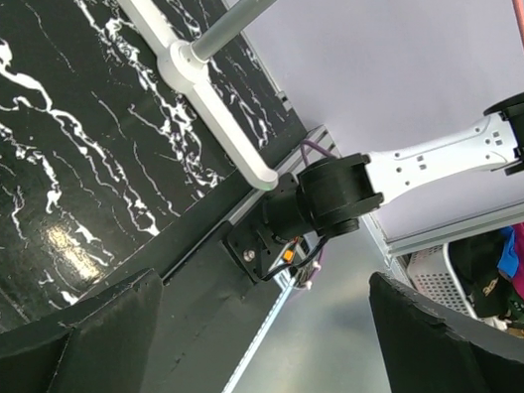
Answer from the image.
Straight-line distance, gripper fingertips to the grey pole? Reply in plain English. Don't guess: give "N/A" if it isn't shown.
Measured at the fingertips, my distance to the grey pole is 34.5 cm.

